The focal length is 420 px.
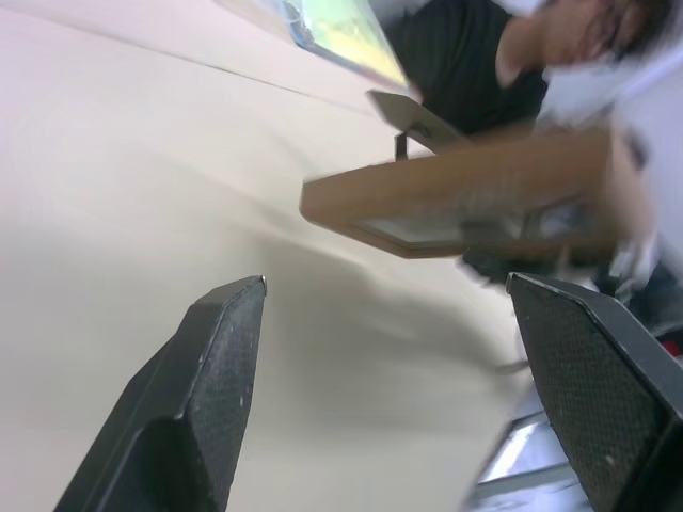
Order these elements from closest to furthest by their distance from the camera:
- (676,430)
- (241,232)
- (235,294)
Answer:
1. (676,430)
2. (235,294)
3. (241,232)

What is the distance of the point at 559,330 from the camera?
0.079 metres

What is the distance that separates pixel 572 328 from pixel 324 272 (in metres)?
0.204

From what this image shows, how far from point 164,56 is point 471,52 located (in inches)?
32.19

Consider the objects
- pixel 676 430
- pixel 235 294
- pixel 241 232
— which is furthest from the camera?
pixel 241 232

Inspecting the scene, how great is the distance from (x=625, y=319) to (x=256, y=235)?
0.203 m

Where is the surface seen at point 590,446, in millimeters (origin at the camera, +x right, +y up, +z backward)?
(41, -31, -69)

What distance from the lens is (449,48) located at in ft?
3.063

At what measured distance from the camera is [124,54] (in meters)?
0.251

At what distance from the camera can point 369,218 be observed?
0.227m

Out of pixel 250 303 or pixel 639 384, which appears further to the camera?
pixel 250 303

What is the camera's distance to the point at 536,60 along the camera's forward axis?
927 millimetres

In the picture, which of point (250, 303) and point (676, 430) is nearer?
point (676, 430)

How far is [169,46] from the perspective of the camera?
0.944 ft

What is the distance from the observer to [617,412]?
0.207 feet

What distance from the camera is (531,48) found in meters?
0.925

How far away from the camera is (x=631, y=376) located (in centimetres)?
6.1

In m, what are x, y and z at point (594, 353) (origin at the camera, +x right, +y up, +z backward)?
(0.041, -0.016, -0.068)

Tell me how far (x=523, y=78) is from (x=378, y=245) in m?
0.804

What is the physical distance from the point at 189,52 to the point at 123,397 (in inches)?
11.88

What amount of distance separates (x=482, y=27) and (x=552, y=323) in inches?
39.74

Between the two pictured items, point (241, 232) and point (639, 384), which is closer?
point (639, 384)

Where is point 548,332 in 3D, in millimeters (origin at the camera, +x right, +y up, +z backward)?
(41, -15, -83)
